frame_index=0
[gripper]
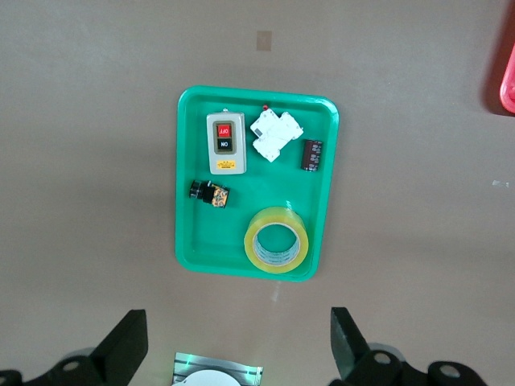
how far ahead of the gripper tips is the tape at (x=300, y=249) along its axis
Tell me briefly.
I'd say 373 millimetres.
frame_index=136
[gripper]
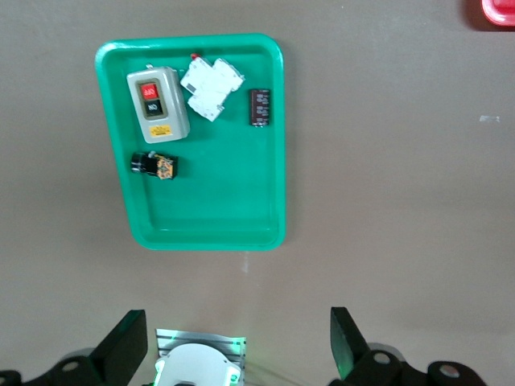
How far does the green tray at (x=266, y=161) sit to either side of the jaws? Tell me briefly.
I'd say 19 millimetres right.
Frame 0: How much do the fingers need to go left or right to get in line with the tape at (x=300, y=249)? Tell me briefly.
80 millimetres right, approximately.
